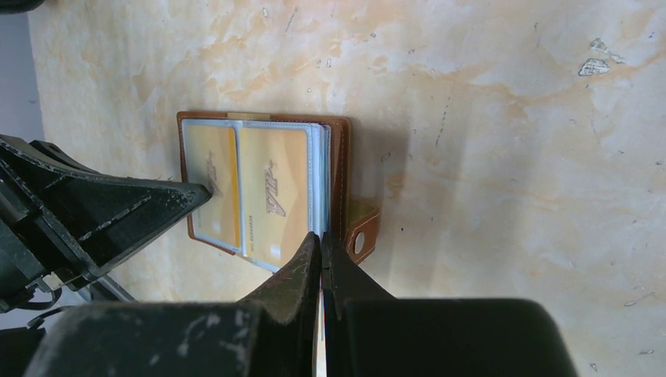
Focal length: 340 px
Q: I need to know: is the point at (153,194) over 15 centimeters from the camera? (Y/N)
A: Y
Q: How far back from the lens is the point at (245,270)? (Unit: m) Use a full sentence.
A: The point at (245,270) appears at a camera distance of 0.25 meters.
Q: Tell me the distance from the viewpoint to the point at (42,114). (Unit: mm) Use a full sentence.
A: The point at (42,114) is at a depth of 497 millimeters.
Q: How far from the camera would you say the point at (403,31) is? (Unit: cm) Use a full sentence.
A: The camera is separated from the point at (403,31) by 15 centimeters.
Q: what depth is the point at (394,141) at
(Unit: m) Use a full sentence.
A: The camera sees the point at (394,141) at a depth of 0.16 meters.
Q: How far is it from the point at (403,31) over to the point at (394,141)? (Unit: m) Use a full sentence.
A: Measured point to point, the point at (403,31) and the point at (394,141) are 0.05 meters apart.
